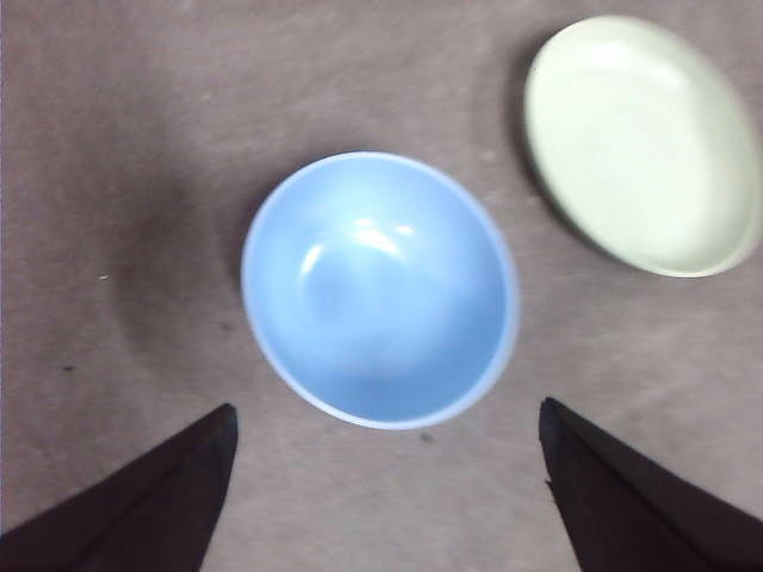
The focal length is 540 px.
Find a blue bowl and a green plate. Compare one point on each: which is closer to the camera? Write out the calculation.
Blue bowl: pixel (379, 288), depth ≈ 30.5 cm
Green plate: pixel (641, 137), depth ≈ 40.4 cm
Compare the depths: 30.5 < 40.4
Closer to the camera: blue bowl
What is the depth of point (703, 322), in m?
0.384
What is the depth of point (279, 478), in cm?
27.4
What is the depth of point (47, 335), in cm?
25.8
